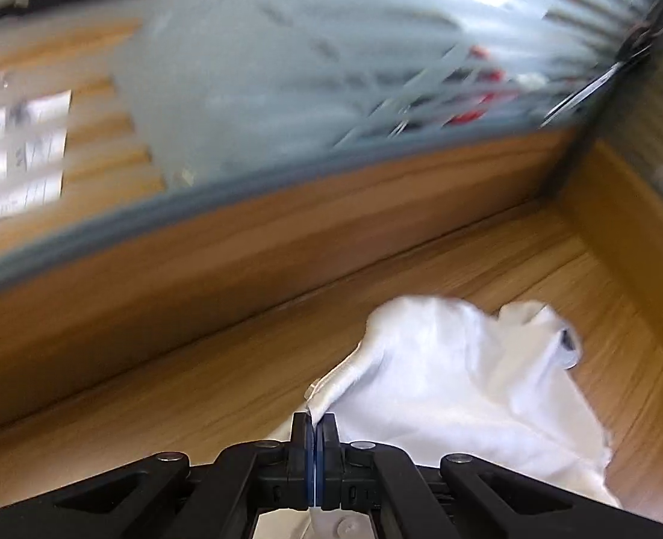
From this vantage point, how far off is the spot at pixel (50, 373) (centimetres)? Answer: Its depth is about 23.4 centimetres.
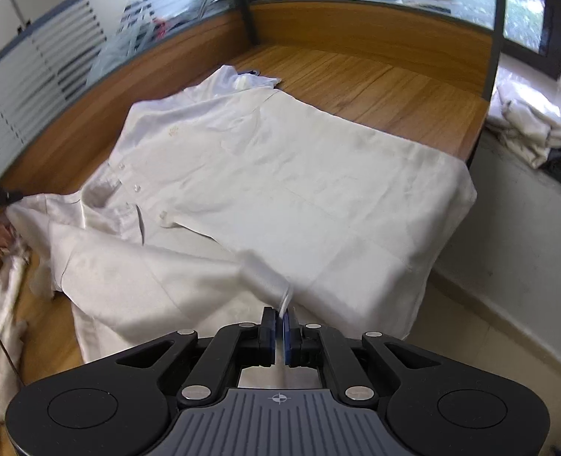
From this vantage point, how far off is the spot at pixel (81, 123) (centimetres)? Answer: Its depth is about 43.9 centimetres.
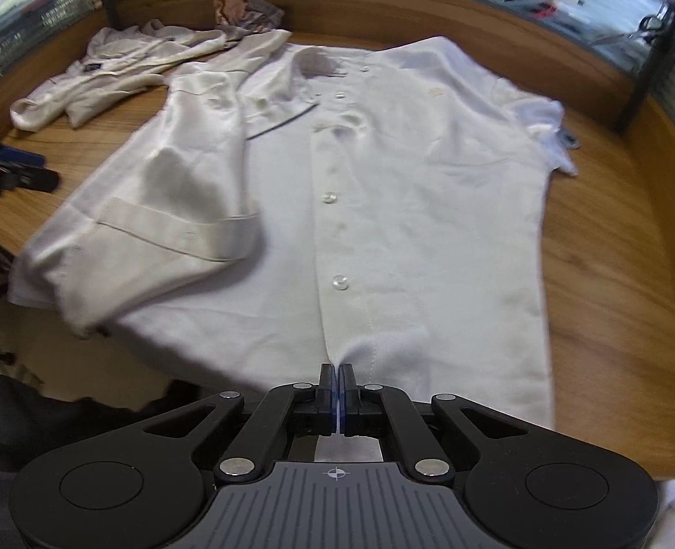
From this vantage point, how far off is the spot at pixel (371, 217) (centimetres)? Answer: Its depth is about 26.8 centimetres.
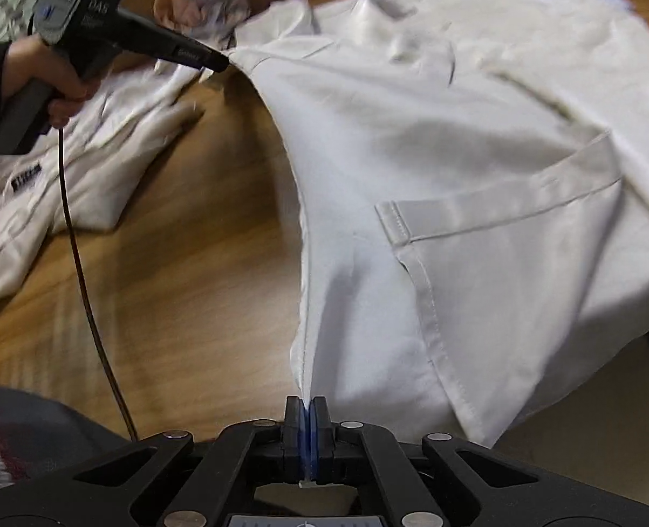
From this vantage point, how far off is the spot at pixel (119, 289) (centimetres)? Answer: Its depth is about 30.5 centimetres.
